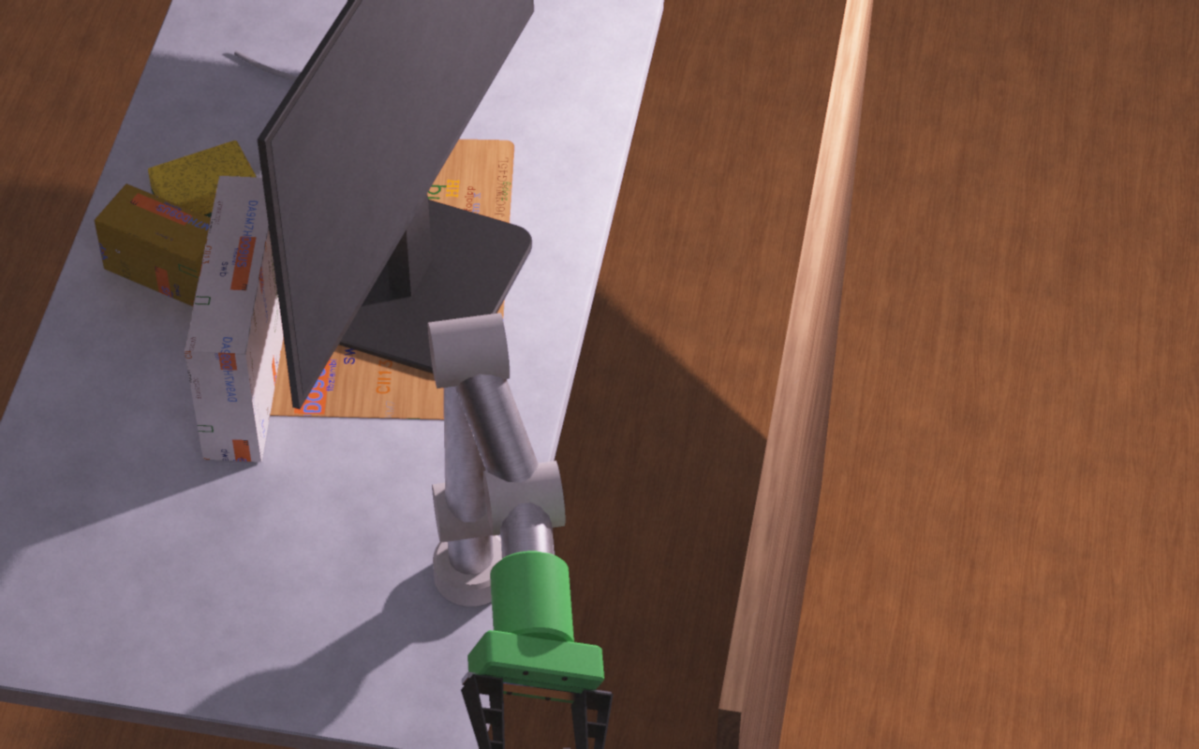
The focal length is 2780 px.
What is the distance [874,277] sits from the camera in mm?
4191

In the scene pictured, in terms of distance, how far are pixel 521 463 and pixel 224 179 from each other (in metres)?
0.644

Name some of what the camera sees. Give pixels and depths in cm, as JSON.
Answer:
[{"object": "sponge", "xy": [199, 176], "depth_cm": 301.2}, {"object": "monitor", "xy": [377, 181], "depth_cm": 269.2}]

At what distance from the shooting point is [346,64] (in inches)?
99.18

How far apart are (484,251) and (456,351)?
26.80 inches

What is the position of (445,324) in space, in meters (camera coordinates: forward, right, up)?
(2.318, -0.128, 0.042)

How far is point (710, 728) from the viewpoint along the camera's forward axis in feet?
12.083

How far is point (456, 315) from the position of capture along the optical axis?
291.7 cm

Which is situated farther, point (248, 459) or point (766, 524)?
point (248, 459)

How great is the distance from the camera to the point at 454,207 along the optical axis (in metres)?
3.016

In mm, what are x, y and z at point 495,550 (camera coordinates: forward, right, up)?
(2697, -101, -170)

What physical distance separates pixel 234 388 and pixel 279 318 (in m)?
0.181

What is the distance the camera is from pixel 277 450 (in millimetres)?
2818

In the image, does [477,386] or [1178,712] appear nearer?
[477,386]

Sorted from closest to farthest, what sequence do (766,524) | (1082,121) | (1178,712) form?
(766,524), (1178,712), (1082,121)

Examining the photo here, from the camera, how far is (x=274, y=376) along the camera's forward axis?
2.867 m

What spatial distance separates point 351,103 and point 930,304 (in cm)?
175.6

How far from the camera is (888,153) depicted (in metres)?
4.356
